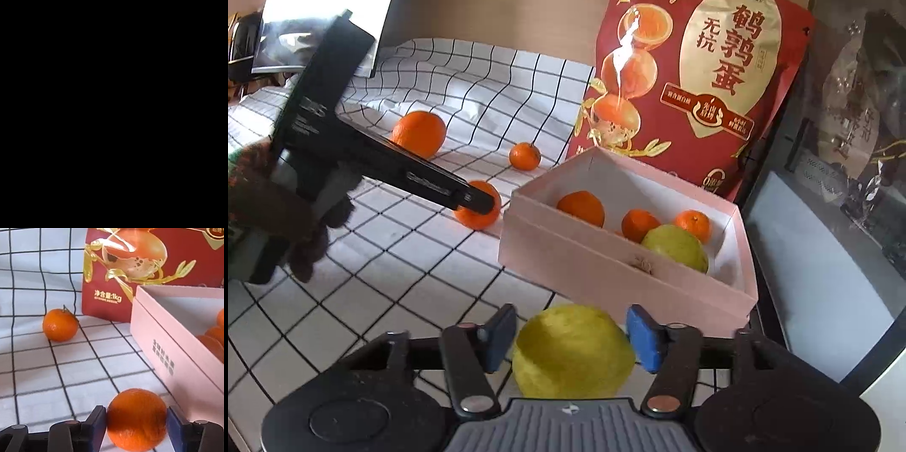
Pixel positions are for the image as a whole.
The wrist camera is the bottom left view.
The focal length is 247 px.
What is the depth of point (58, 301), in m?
0.343
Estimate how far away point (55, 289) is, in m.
0.341
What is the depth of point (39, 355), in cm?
26.7
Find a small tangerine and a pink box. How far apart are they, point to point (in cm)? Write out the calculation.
Small tangerine: at (60, 324), depth ≈ 28.7 cm
Pink box: at (186, 372), depth ≈ 20.6 cm
Gap in the image plane ≈ 14.3 cm
Depth gap = 28.7 − 20.6 = 8.1 cm
Total distance = √(gap in the image plane² + depth gap²) = √(14.3² + 8.1²) = 16.4 cm
